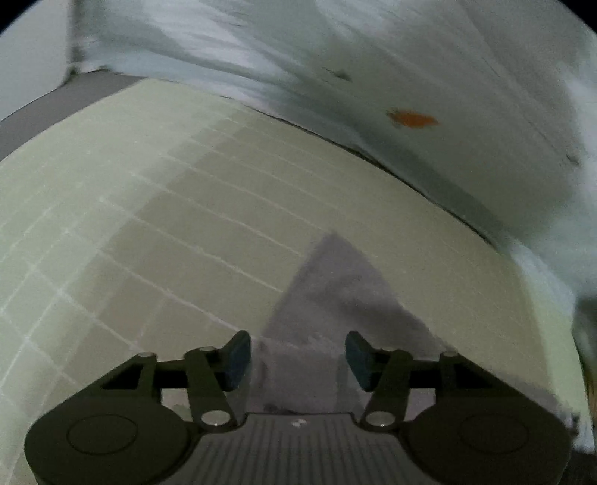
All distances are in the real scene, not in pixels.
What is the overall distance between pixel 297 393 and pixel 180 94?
473mm

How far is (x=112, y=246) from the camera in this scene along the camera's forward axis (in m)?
0.193

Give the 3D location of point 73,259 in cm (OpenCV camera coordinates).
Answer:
(-19.5, -0.4, 17.2)

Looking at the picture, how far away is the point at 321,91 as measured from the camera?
0.397 meters

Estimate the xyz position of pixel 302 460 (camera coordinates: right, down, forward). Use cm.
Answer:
(-0.1, 3.9, 4.5)

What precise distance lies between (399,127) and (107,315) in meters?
0.453

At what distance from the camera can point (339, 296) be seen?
0.223 m

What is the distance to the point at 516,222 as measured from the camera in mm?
425

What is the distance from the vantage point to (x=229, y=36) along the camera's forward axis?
0.358m

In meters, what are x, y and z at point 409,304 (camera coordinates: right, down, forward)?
(0.101, 0.039, 0.254)

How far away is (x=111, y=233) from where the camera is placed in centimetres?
19.9

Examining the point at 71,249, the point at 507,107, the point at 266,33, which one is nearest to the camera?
the point at 71,249

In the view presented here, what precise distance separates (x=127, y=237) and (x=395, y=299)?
0.247 m

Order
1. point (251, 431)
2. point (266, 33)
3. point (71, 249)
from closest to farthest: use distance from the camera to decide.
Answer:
point (251, 431) < point (71, 249) < point (266, 33)

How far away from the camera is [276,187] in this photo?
0.964ft

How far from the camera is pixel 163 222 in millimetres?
223

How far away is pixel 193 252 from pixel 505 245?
1.666ft

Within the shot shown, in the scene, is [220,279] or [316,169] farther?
[316,169]

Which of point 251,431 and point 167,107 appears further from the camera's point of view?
point 167,107

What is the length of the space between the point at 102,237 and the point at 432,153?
468 millimetres

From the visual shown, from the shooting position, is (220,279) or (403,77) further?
(403,77)

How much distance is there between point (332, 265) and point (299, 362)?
97 millimetres

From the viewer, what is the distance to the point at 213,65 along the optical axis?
1.337ft
